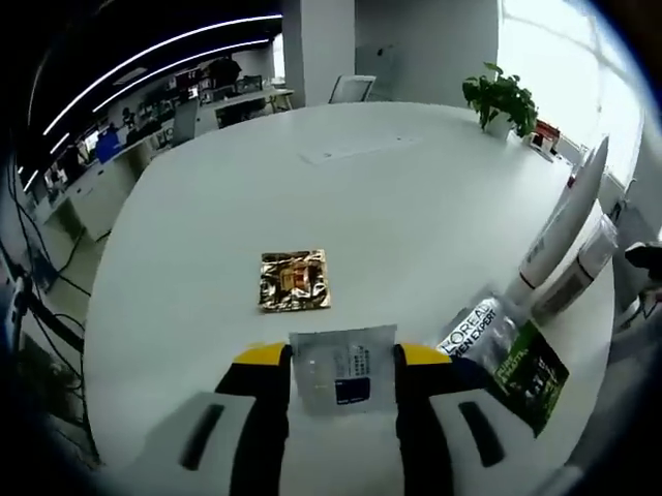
How far away does the gold sachet at <295, 280> sit from the point where this was shot?
Roughly 19.6cm
how much deeper in the frame is the chair at <352, 88> than the point at <423, 161>
Roughly 57.1cm
distance camera the point at <343, 115>
Roughly 65.1cm
Checking: how far is the round white table at <393, 196> from my camera right now?
Roughly 28.8cm
Determine whether the point at <460, 354> is positioned at a distance of less than 30cm from the camera.
Yes
Measured from the camera, is the point at <372, 317> farther than the point at <246, 173>?
No
Please determine how far apart the chair at <352, 88> and the gold sachet at <295, 280> are.
Roughly 116.7cm
Does the point at <457, 153> fall at a range of less than 80cm from the camera?
Yes
